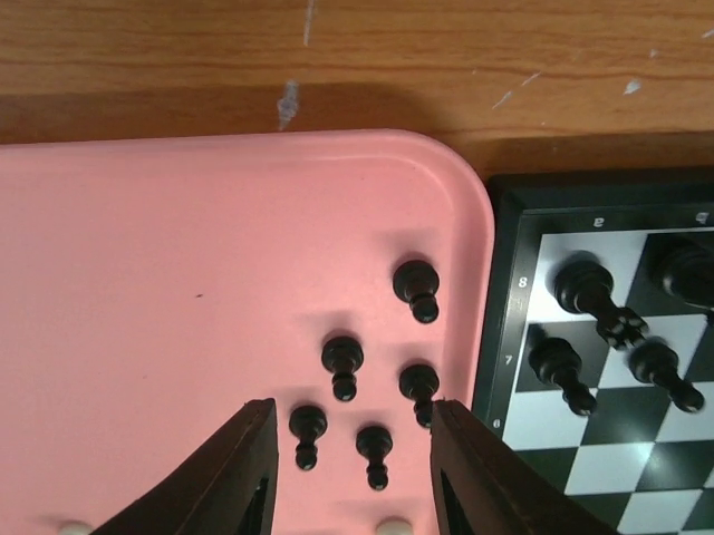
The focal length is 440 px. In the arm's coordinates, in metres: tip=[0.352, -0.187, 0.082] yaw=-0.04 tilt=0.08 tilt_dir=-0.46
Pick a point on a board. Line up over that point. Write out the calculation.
Board: at (633, 461)
Where the gripper would land: (342, 287)
Gap right in the picture ≈ 0.120 m
Gap up in the picture ≈ -0.081 m
Picture right, in the arm's axes = (cos(yaw), sin(yaw)) = (cos(-0.04), sin(-0.04)) = (0.999, -0.040)
Picture up, in the arm's axes = (-sin(yaw), cos(yaw)) = (0.040, 0.999)
Move = gap right × picture right + gap up × picture up = 0.120 × (0.999, -0.040) + (-0.081) × (0.040, 0.999) = (0.117, -0.086) m
Goal = tip + move = (0.352, -0.187) + (0.117, -0.086) = (0.469, -0.273) m
Length of the move = √(0.117² + (-0.086)²) = 0.145 m
Lined up before moving (within 0.02 m)? 0.145 ≥ 0.02, so no
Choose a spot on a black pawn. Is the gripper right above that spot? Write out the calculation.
Black pawn: at (415, 281)
Where the gripper would land: (342, 287)
Gap right in the picture ≈ 0.023 m
Gap up in the picture ≈ 0.006 m
Picture right, in the arm's axes = (cos(yaw), sin(yaw)) = (cos(-0.04), sin(-0.04)) = (0.999, -0.040)
Picture up, in the arm's axes = (-sin(yaw), cos(yaw)) = (0.040, 0.999)
Move = gap right × picture right + gap up × picture up = 0.023 × (0.999, -0.040) + 0.006 × (0.040, 0.999) = (0.023, 0.005) m
Goal = tip + move = (0.352, -0.187) + (0.023, 0.005) = (0.375, -0.182) m
Length of the move = √(0.023² + 0.005²) = 0.024 m
Lined up (within 0.02 m)? 0.024 ≥ 0.02, so no
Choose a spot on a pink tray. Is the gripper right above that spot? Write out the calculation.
Pink tray: at (182, 273)
Where the gripper would land: (342, 287)
Gap right in the picture ≈ -0.054 m
Gap up in the picture ≈ 0.007 m
Picture right, in the arm's axes = (cos(yaw), sin(yaw)) = (cos(-0.04), sin(-0.04)) = (0.999, -0.040)
Picture up, in the arm's axes = (-sin(yaw), cos(yaw)) = (0.040, 0.999)
Move = gap right × picture right + gap up × picture up = -0.054 × (0.999, -0.040) + 0.007 × (0.040, 0.999) = (-0.054, 0.009) m
Goal = tip + move = (0.352, -0.187) + (-0.054, 0.009) = (0.298, -0.178) m
Length of the move = √((-0.054)² + 0.009²) = 0.055 m
Lined up (within 0.02 m)? 0.055 ≥ 0.02, so no
